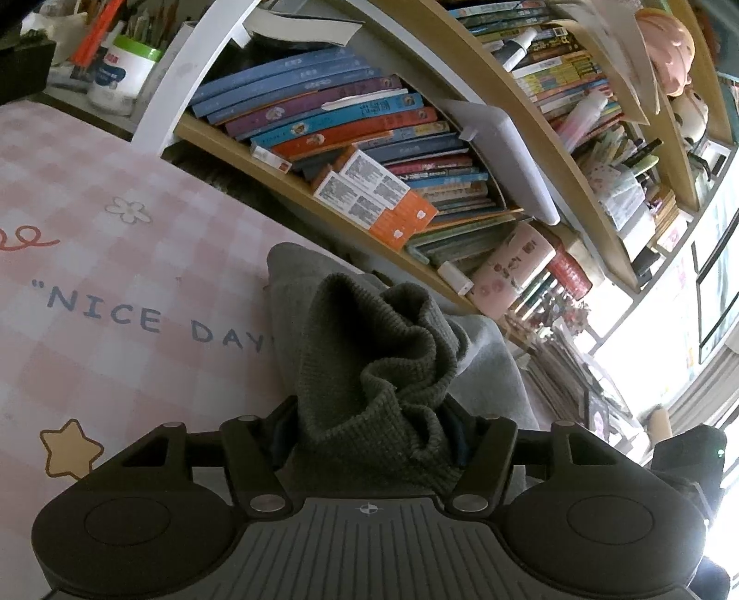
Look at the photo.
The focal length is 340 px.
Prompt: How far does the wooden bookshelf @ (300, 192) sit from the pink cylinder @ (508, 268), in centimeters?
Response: The wooden bookshelf @ (300, 192) lies at a distance from the pink cylinder @ (508, 268) of about 34.1 cm.

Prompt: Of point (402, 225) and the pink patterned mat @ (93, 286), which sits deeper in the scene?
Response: Between point (402, 225) and the pink patterned mat @ (93, 286), the one lying at greater depth is point (402, 225).

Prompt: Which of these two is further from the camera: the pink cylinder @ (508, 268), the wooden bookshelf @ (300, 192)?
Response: Of the pink cylinder @ (508, 268) and the wooden bookshelf @ (300, 192), the more distant from the viewpoint is the pink cylinder.

